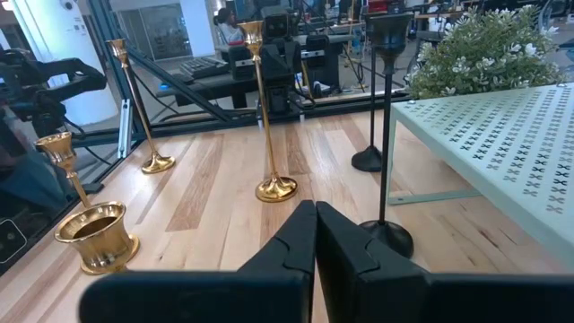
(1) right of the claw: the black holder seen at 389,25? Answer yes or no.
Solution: Yes
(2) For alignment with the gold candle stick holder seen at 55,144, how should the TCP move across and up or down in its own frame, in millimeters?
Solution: Left by 241 mm, down by 28 mm
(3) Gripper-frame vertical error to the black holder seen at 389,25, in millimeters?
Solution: Up by 75 mm
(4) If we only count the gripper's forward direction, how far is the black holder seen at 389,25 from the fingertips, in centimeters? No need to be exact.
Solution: 14 cm
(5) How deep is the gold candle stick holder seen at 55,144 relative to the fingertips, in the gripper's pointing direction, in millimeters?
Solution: 180 mm
